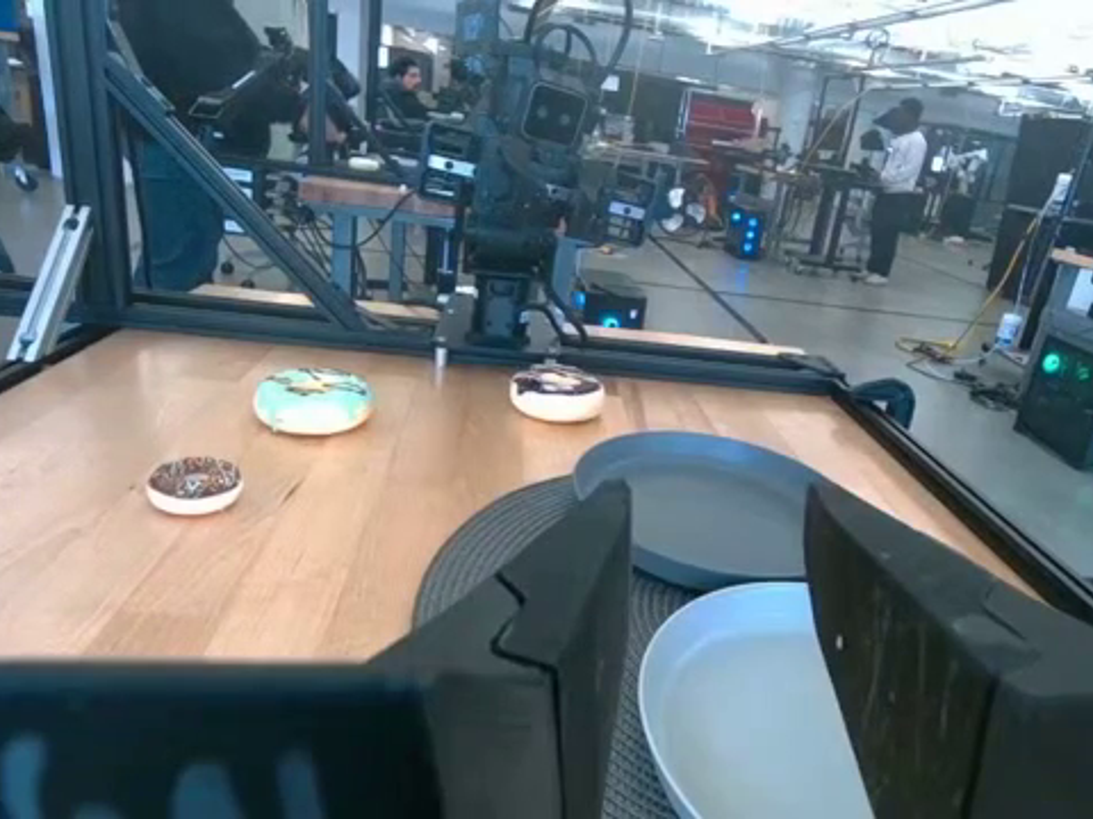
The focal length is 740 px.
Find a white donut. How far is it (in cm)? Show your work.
Pixel: (556, 394)
Edge pixels: (511, 393), (604, 393)
Size in the image = 604 - 511 = 93 px
Actual size ≈ 8.1 cm
Depth = focal length × actual size / size in the image = 740 × 8.1 / 93 = 64.5 cm
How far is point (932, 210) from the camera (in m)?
4.355
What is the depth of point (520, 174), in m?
0.562
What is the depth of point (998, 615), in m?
0.066
